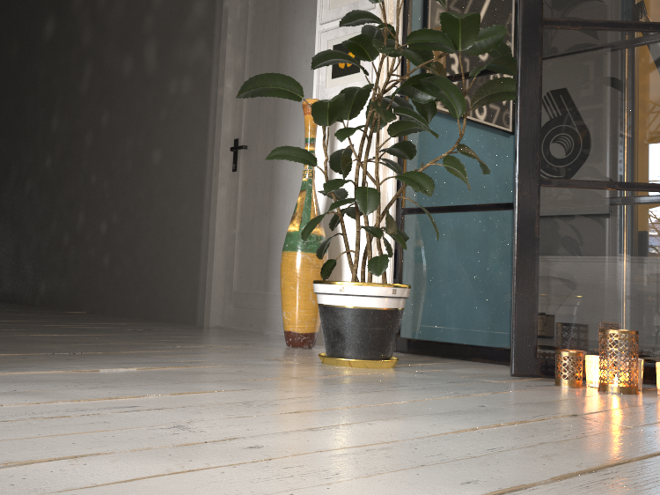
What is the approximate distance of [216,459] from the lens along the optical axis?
118 cm

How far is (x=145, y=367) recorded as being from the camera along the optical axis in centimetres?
233

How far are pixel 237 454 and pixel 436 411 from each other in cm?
70

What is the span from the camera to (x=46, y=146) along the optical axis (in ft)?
21.3

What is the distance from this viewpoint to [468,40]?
288 cm

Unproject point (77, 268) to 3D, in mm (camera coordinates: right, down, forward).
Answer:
(-1955, 161, 5926)

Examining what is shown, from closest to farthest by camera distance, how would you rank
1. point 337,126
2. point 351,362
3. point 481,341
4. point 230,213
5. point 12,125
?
1. point 351,362
2. point 481,341
3. point 337,126
4. point 230,213
5. point 12,125

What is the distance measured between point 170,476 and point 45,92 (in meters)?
6.18

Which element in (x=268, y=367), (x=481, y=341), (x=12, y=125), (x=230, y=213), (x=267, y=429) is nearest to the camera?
(x=267, y=429)

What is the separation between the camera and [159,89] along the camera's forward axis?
17.3ft

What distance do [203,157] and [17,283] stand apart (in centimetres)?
279

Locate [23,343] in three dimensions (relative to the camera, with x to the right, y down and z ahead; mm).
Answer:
(-1161, 365, 2903)

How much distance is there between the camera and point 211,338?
148 inches

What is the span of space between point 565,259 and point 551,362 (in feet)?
1.13

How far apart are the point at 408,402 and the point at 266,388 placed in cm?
37

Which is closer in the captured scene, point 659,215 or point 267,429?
point 267,429

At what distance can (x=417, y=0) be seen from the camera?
3611mm

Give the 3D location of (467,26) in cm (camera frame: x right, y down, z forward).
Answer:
(50, -80, 283)

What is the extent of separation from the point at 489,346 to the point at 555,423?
148cm

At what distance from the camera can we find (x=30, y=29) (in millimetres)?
6917

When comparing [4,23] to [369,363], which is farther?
[4,23]

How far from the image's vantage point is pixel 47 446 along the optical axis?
1.20m

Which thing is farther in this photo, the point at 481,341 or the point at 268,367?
the point at 481,341
